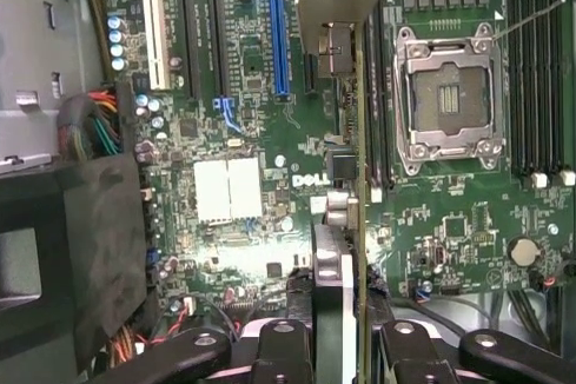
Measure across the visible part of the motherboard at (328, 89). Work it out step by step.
True span: about 30.3 cm
Edge pixels: (135, 101), (570, 76)
Apparent span = sqrt((570 - 135)^2 + (101 - 76)^2) = 436 px
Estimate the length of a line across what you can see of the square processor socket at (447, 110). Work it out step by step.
True span: about 8.4 cm
Edge pixels: (445, 39), (450, 159)
Apparent span = sqrt((450 - 445)^2 + (159 - 39)^2) = 120 px
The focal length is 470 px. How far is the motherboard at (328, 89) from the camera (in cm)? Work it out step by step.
Depth = focal length * true span / apparent span = 470 * 30.3 / 436 = 32.7 cm
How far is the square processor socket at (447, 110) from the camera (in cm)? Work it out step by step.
Depth = focal length * true span / apparent span = 470 * 8.4 / 120 = 32.9 cm
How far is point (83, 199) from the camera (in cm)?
22.6
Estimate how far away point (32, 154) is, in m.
0.230
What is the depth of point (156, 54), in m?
0.306
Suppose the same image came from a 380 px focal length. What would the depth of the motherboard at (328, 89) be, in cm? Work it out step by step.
Depth = focal length * true span / apparent span = 380 * 30.3 / 436 = 26.4 cm
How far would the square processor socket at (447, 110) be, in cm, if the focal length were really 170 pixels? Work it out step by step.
Depth = focal length * true span / apparent span = 170 * 8.4 / 120 = 11.9 cm
